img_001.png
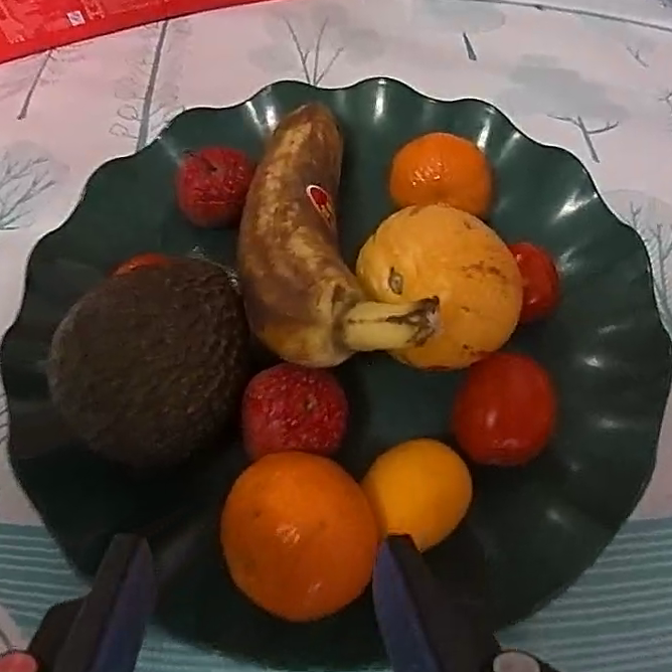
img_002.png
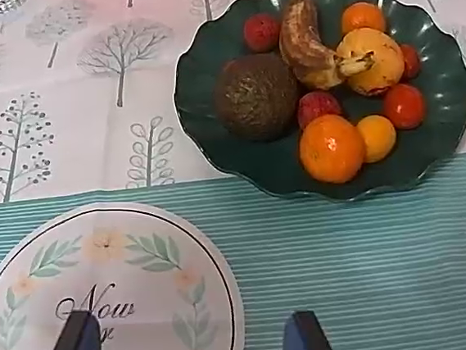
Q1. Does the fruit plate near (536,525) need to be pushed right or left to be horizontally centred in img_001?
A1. left

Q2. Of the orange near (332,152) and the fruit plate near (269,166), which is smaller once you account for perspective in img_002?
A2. orange

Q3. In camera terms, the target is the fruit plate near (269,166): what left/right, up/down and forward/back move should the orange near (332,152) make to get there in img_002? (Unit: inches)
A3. left: 1.5, down: 0.3 and forward: 1.3

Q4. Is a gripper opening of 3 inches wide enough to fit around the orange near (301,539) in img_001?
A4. yes

